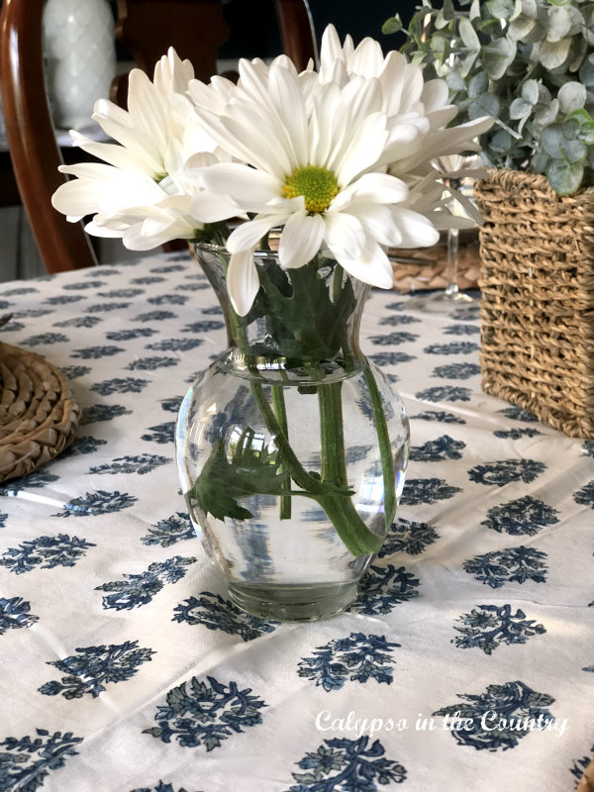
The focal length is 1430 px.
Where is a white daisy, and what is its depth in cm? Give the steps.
Pixel: (309, 176)
Endpoints: (242, 63), (388, 287)
Apparent span = √((388 - 242)² + (287 - 63)²) = 267 px
Physical span ≈ 11.5 cm
Distance from the camera = focal length × physical span / apparent span = 1430 × 11.5 / 267 = 61.6 cm
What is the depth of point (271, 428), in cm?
68.0
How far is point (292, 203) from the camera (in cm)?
61.0
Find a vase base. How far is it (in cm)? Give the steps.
Pixel: (294, 601)
Endpoints: (233, 601), (353, 600)
Apparent span = √((353 - 233)² + (601 - 600)²) = 120 px
Physical span ≈ 6.1 cm
Distance from the camera = focal length × physical span / apparent span = 1430 × 6.1 / 120 = 72.7 cm
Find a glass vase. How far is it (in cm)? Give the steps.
Pixel: (292, 444)
Endpoints: (274, 253), (295, 619)
Apparent span = √((295 - 274)² + (619 - 253)²) = 367 px
Physical span ≈ 17.6 cm
Distance from the camera = focal length × physical span / apparent span = 1430 × 17.6 / 367 = 68.6 cm
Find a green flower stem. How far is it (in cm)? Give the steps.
Pixel: (315, 487)
Endpoints: (251, 384), (370, 552)
Apparent span = √((370 - 251)² + (552 - 384)²) = 206 px
Physical span ≈ 9.9 cm
Distance from the camera = focal length × physical span / apparent span = 1430 × 9.9 / 206 = 68.7 cm
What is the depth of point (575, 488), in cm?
88.3
